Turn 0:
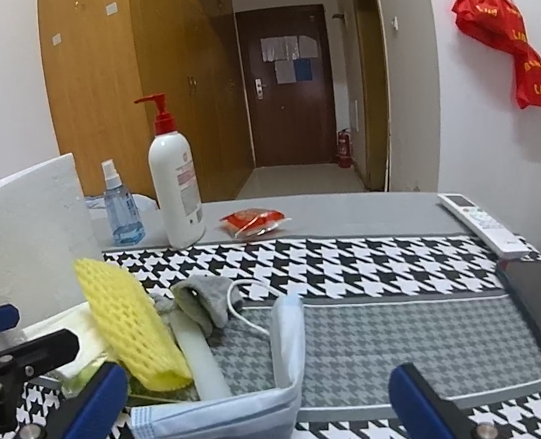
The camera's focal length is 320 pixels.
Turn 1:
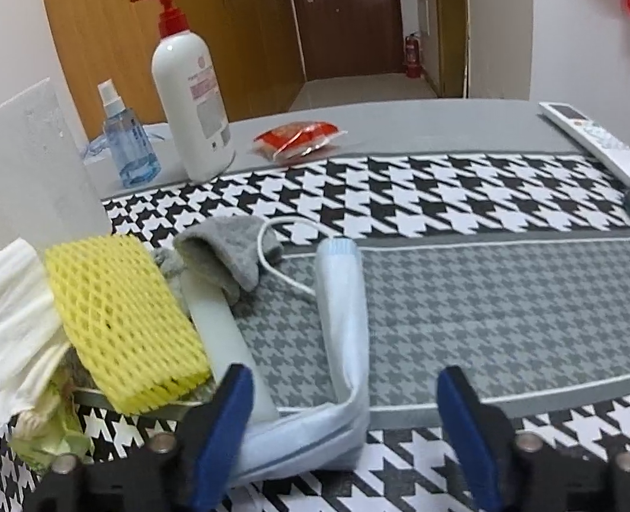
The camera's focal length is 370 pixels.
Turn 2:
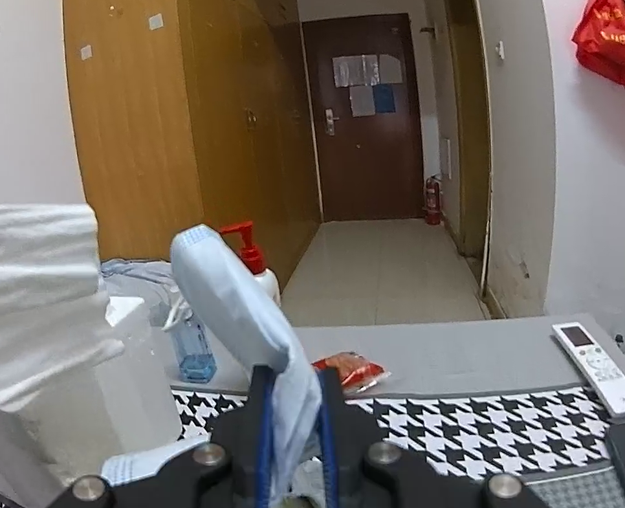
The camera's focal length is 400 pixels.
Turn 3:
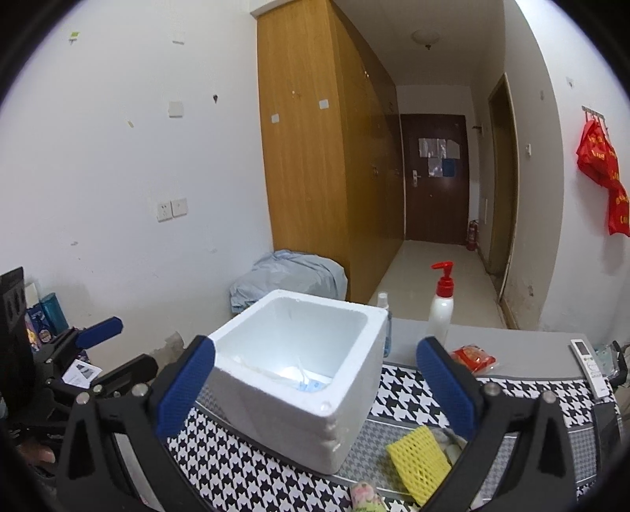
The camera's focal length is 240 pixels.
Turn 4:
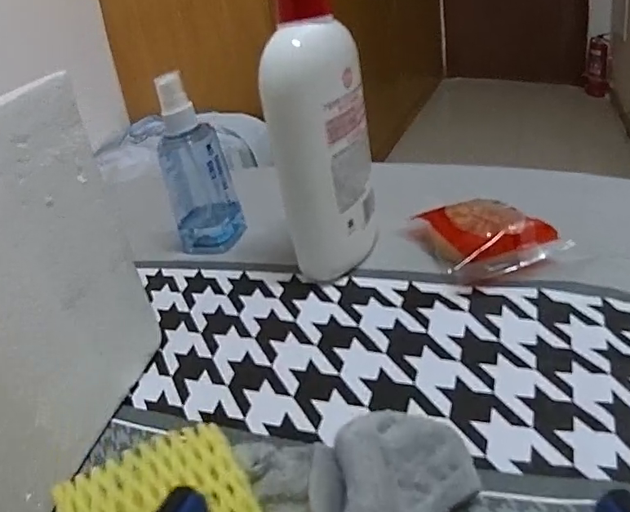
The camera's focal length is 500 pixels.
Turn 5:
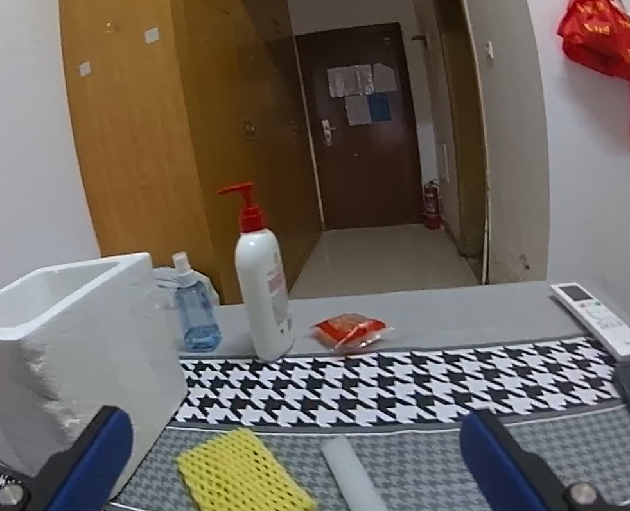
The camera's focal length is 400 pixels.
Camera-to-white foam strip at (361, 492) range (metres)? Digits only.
0.234

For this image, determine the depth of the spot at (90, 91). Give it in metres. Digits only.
1.399

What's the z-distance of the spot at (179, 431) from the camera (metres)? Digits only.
0.334

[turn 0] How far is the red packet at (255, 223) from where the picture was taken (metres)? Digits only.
0.388

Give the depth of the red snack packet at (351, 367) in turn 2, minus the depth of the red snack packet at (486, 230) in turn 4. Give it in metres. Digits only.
0.166

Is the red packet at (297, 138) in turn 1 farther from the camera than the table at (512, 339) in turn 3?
nope

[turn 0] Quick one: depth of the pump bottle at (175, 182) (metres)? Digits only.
0.365

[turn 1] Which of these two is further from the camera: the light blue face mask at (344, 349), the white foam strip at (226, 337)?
white foam strip

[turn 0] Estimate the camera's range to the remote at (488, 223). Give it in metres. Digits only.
0.338

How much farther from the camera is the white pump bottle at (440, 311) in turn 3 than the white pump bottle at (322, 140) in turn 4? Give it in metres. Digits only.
0.076

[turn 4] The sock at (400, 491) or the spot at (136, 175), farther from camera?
spot at (136, 175)

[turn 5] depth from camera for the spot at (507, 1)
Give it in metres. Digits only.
1.142

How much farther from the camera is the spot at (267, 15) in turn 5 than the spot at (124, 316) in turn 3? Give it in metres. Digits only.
1.819

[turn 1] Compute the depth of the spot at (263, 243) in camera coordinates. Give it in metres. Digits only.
0.217

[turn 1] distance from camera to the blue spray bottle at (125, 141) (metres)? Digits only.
0.354

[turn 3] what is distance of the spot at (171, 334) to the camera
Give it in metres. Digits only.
1.068

